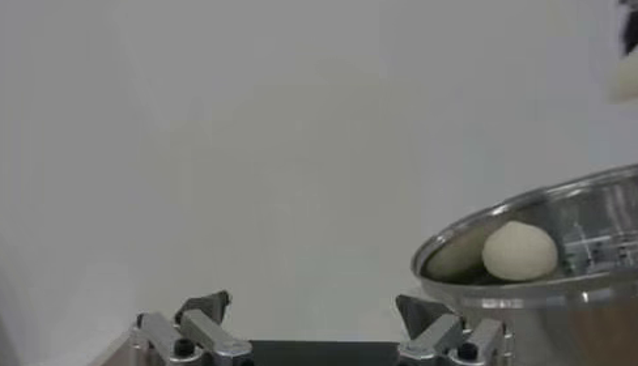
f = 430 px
The surface at x=357, y=98 nearer to the lens than the surface at x=84, y=365? Write 1 for yes and 0 for no.
0
please estimate depth for the surface at x=152, y=137
roughly 74.1 centimetres
Say the depth of the surface at x=520, y=178.
roughly 73.1 centimetres
How far away from the viewer does the surface at x=390, y=284 sit?
roughly 73.5 centimetres
how far away is the surface at x=284, y=336 from the camera in this shot
roughly 73.5 centimetres
distance the surface at x=84, y=365 and the surface at x=520, y=178
roughly 74.3 centimetres
What depth would a depth sensor at the camera report for the surface at x=269, y=246?
roughly 73.9 centimetres
